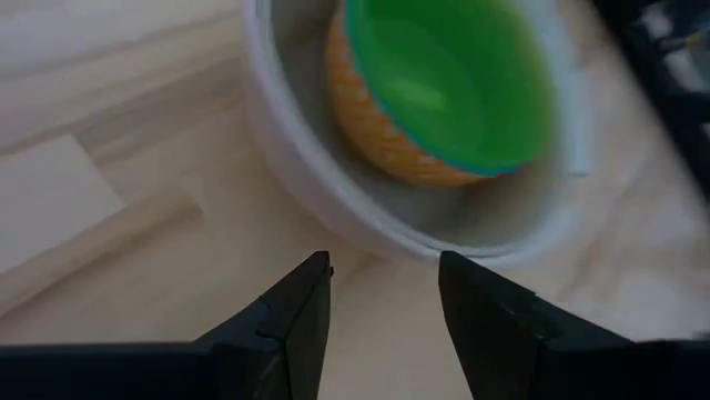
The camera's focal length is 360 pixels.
Q: Determine whether the spot at (137,319) is located at a distance greater than 30 cm from the camera. Write 1 for yes and 0 for no.
A: 0
Q: Give me the range from the camera to the spot at (365,78). Use cm.
A: 14.4
Q: Out of the green bowl near (449,78) and the spot at (470,342), which is closer in?
A: spot at (470,342)
Q: Judging from the image, how far is the spot at (232,301) from the green bowl near (449,78)? Use cm.
A: 17.8
Q: How far into the scene is the spot at (222,286), counting from the camera? Use cm.
A: 17.7
Q: Depth estimate for the spot at (346,257), please. Use cm.
A: 21.4
